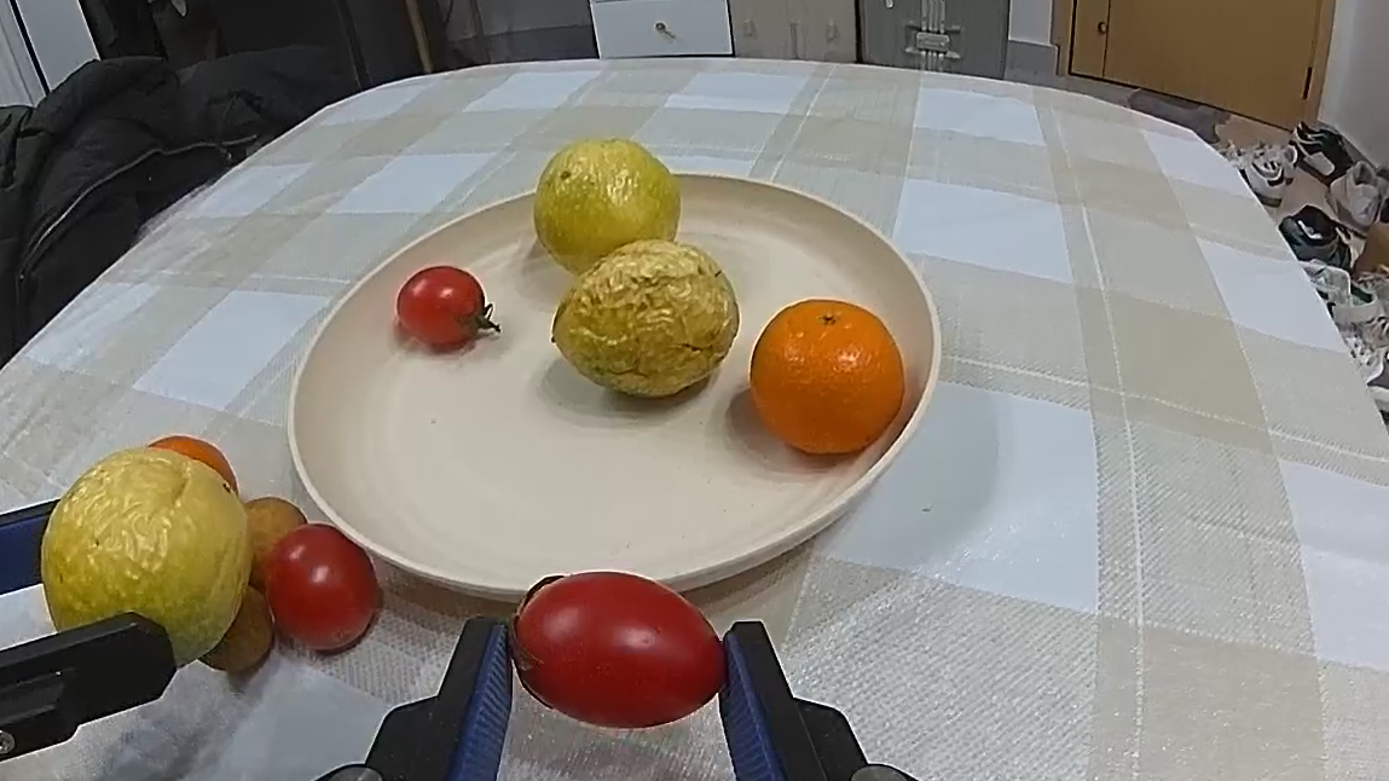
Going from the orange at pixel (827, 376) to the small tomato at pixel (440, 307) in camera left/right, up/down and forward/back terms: 112 mm to the left, 32 mm up and 67 mm forward.
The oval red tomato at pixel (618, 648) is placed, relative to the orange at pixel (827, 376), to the left in this shot.
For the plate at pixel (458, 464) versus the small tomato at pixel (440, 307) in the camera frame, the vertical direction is down.
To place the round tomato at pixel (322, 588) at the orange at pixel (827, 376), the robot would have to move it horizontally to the right in the image.
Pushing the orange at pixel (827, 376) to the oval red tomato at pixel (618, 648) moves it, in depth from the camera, closer
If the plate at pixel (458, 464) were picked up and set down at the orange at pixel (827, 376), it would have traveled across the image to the right.
